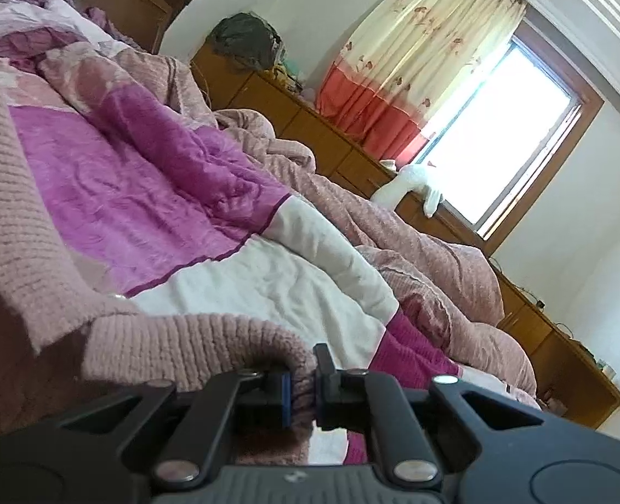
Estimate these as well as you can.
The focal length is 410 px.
pixel (536, 272) camera range: 2.61 m
d(pixel (323, 325), pixel (278, 160)): 0.63 m
lens-to-pixel (230, 38) distance: 2.26 m
camera range to pixel (447, 236): 2.34 m
pixel (536, 272) ↔ pixel (360, 38) distance: 2.03 m
camera-to-pixel (360, 38) distance: 2.43 m
